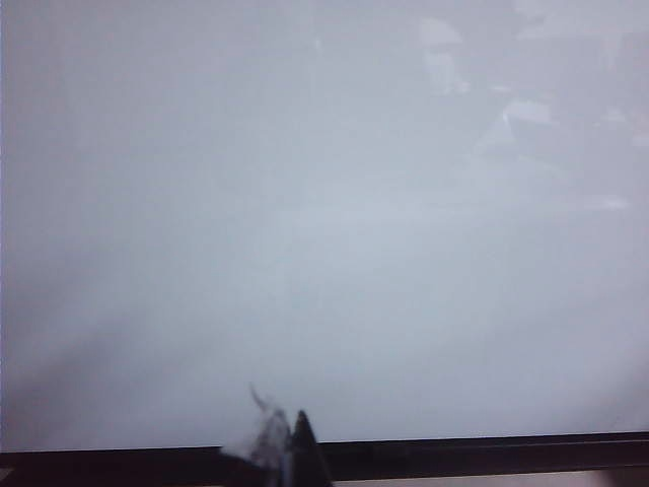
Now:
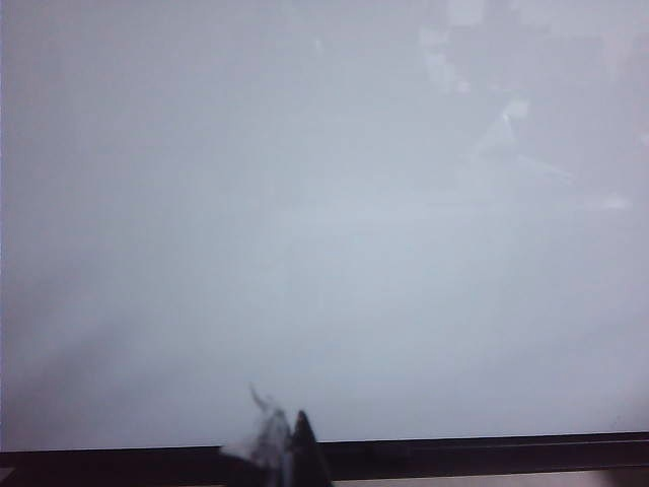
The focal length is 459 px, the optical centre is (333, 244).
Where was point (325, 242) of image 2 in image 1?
[325, 242]
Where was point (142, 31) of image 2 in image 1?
[143, 31]
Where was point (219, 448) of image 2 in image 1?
[219, 449]
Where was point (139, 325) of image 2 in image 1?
[139, 325]
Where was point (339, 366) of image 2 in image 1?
[339, 366]
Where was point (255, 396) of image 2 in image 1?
[254, 396]
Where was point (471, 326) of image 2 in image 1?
[470, 326]
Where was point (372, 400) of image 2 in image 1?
[372, 400]
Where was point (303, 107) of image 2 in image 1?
[304, 107]
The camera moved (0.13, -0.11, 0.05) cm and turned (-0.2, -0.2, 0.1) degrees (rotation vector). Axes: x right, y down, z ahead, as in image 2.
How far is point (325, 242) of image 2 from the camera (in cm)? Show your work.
Same point in image 1: (325, 242)
Lens distortion: small
With the camera's turn undone = (325, 242) rotated by (0.2, 0.2, -0.1) degrees = (327, 240)
Shift in x = 327 - 325 = 2 px, too small to triangulate
Depth by eye ≈ 35.5 cm
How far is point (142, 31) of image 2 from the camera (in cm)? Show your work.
Same point in image 1: (143, 31)
Lens distortion: small
With the camera's turn undone = (143, 31) rotated by (0.2, 0.2, -0.1) degrees = (144, 30)
Shift in x = 144 - 142 = 2 px, too small to triangulate
Depth by eye ≈ 30.4 cm
